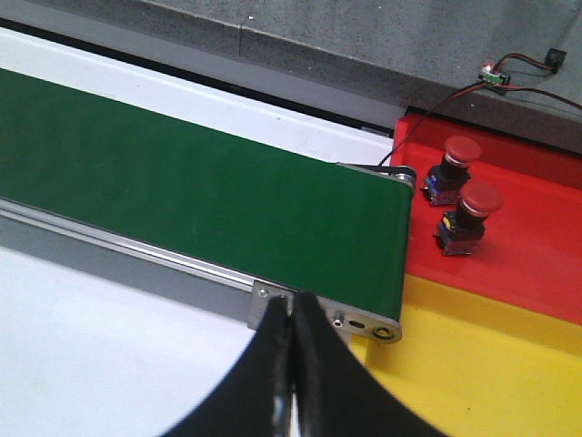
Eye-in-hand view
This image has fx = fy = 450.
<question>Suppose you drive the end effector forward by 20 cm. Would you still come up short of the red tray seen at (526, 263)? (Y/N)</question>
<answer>Y.</answer>
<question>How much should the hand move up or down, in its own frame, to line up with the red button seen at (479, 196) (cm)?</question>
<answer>Down by 6.5 cm.</answer>
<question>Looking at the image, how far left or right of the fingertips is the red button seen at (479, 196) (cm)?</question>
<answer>Right by 17.2 cm.</answer>
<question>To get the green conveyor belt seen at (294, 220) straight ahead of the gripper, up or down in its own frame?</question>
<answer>Down.</answer>
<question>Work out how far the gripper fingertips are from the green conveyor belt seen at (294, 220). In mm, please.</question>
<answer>Roughly 258 mm.</answer>
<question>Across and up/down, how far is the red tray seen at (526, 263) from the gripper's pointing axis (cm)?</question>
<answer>Right by 24.2 cm, down by 14.7 cm.</answer>
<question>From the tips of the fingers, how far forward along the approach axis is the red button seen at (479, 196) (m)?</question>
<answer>Roughly 0.297 m.</answer>
